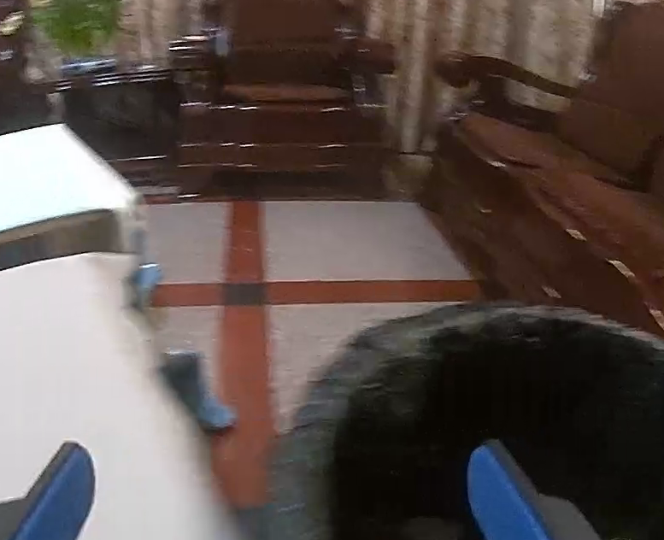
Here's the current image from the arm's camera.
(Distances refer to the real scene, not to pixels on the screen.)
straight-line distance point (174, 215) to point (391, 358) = 167cm
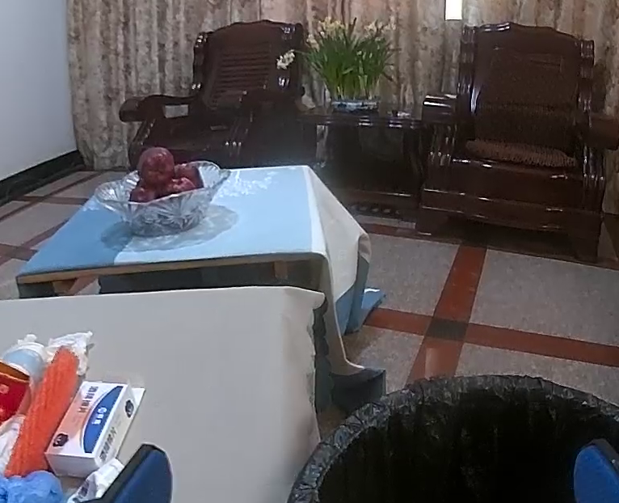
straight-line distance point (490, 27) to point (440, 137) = 86cm
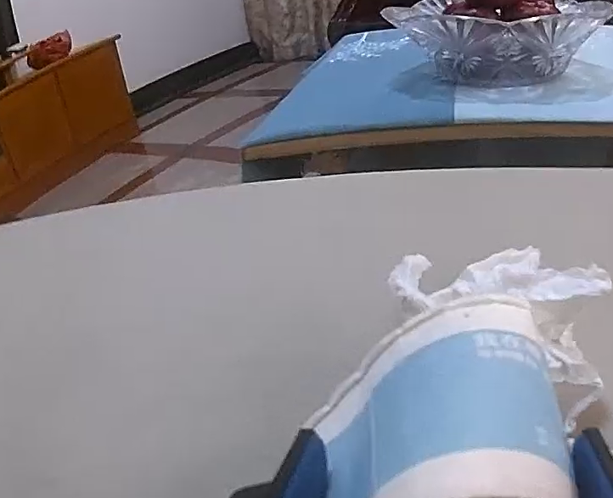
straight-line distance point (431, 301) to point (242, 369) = 12cm
